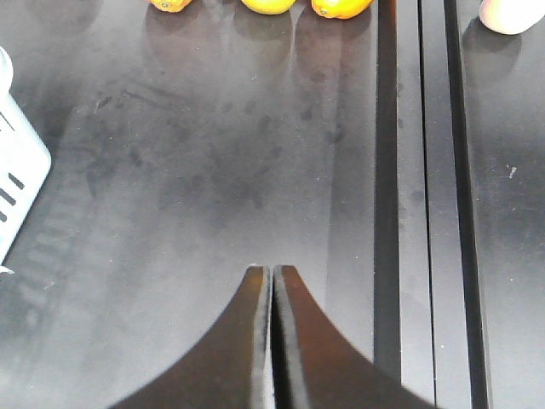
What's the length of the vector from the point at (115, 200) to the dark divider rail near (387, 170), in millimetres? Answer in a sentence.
A straight line from the point at (115, 200) to the dark divider rail near (387, 170) would be 265 mm long.
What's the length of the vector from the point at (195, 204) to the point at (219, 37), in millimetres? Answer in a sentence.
A straight line from the point at (195, 204) to the point at (219, 37) would be 226 mm long.
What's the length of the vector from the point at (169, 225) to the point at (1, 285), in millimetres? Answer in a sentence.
A straight line from the point at (169, 225) to the point at (1, 285) would be 153 mm long.
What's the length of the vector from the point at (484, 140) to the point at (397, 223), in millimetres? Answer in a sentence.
A straight line from the point at (484, 140) to the point at (397, 223) would be 191 mm long.
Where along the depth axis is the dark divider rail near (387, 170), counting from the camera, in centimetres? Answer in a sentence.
The z-distance from the camera to the dark divider rail near (387, 170) is 39.6 cm.
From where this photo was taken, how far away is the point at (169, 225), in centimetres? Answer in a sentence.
The estimated depth of the point at (169, 225) from the camera is 41.1 cm.
